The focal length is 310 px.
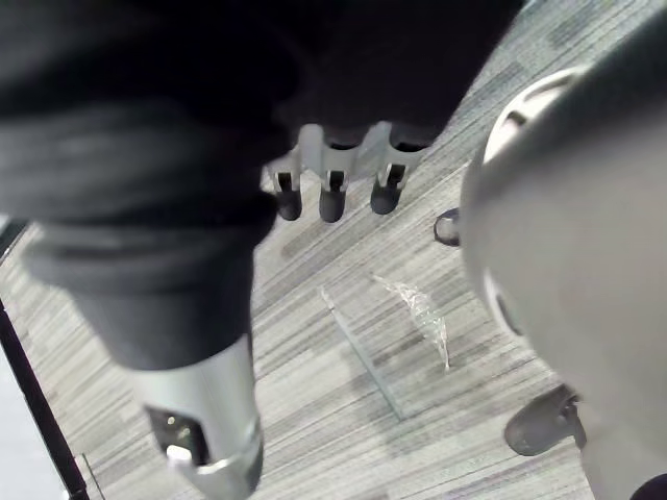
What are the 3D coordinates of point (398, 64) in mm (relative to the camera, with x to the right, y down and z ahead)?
(15, -41, 65)

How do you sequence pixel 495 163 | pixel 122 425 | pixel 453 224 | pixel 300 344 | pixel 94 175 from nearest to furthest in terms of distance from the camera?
1. pixel 94 175
2. pixel 495 163
3. pixel 453 224
4. pixel 300 344
5. pixel 122 425

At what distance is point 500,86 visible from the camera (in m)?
0.544

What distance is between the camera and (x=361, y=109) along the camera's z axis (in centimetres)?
7.1

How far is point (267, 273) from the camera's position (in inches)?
28.21

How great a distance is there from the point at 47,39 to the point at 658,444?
0.178m

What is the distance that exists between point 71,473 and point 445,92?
1333 millimetres

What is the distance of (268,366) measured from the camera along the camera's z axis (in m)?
0.719

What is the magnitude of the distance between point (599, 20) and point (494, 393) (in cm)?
63.7

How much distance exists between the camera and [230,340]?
63 mm

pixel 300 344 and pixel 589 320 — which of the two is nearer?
pixel 589 320

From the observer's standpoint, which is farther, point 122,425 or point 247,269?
point 122,425

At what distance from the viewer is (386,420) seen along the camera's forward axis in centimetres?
62.5

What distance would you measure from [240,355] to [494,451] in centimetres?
66.3

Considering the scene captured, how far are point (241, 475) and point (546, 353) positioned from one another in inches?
4.64

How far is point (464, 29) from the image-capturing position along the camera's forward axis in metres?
0.061

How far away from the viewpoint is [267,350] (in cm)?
72.0

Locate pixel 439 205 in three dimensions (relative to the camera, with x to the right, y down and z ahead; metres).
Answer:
(0.212, -0.103, 0.583)

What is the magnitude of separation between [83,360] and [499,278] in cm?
115.0

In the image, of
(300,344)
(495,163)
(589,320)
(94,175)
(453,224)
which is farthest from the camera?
(300,344)

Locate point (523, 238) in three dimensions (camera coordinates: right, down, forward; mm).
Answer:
(71, -8, 113)

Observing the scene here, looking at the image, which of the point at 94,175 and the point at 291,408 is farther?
the point at 291,408

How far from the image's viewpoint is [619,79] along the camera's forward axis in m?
0.084
